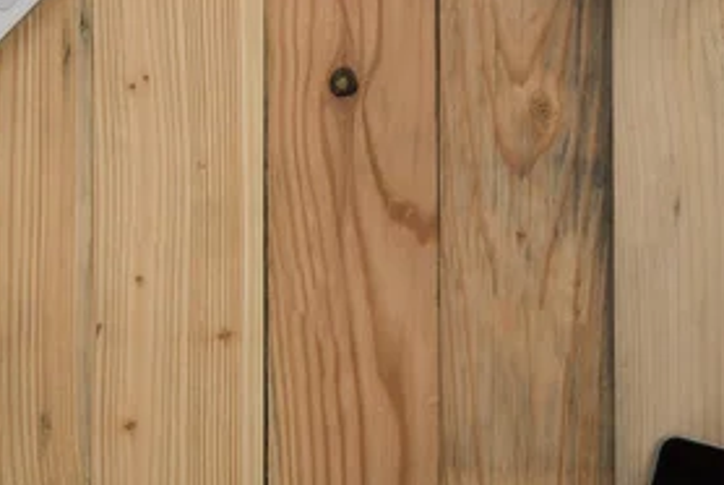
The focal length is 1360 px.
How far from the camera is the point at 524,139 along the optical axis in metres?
0.90

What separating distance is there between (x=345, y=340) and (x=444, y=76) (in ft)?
0.60

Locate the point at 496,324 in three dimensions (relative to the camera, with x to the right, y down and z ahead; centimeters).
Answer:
(9, 5, 91)

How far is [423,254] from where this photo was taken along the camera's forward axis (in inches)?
35.4

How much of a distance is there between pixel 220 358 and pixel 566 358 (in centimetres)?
22

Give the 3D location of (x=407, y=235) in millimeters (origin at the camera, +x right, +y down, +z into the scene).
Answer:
(29, -5, 899)

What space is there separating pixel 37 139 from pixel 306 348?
0.22m

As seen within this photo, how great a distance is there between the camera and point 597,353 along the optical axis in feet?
3.01

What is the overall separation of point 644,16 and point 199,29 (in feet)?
0.95

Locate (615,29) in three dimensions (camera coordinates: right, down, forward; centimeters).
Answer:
(16, -14, 90)

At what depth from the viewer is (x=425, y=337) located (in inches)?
35.5

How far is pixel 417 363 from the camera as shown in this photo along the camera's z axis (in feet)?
2.96

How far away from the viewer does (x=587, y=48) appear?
903 mm

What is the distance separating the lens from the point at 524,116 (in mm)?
901

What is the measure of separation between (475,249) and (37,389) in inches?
11.8

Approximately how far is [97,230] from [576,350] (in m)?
0.32

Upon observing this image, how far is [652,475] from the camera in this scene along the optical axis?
36.2 inches

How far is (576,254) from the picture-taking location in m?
0.91
